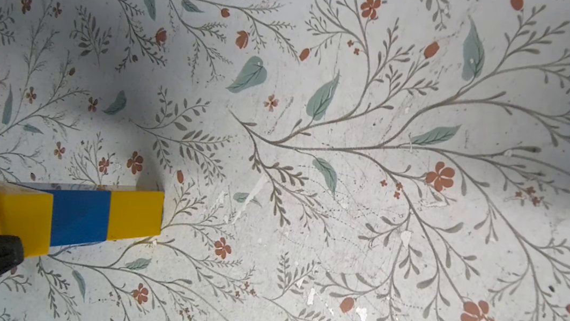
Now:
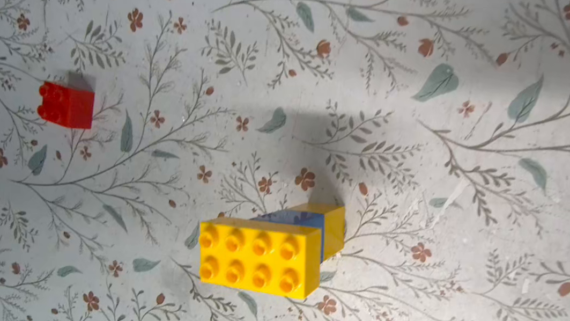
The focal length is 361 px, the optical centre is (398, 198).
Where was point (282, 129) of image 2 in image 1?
[122, 112]
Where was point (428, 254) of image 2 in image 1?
[228, 250]
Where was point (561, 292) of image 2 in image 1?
[343, 308]
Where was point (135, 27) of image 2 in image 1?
[25, 9]
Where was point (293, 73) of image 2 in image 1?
[135, 59]
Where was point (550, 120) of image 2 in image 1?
[343, 120]
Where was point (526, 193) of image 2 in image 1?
[317, 195]
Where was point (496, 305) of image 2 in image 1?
[284, 314]
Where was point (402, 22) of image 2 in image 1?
[225, 14]
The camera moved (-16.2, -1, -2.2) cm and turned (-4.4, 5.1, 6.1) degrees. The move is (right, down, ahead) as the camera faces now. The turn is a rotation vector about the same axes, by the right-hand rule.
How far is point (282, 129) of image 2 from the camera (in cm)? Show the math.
In image 1: (122, 112)
Lens distortion: small, but non-square pixels can throw off triangulation
Depth by eye ≈ 28.6 cm
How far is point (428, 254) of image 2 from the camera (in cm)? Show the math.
In image 1: (228, 250)
Lens distortion: small
With the camera's turn undone = (228, 250) rotated by (4.4, -5.1, -6.1) degrees = (194, 244)
Disparity in x = 194 − 428 = -234 px
Pixels from centre = 194 − 398 = -204 px
Depth = (focal length × move right − pixels from centre × move ahead) / disparity = (361 × (-16.2) − (-204) × (-2.2)) / (-234) = (-5848.2 − 448.8) / (-234) = -6297 / (-234) = 26.9 cm
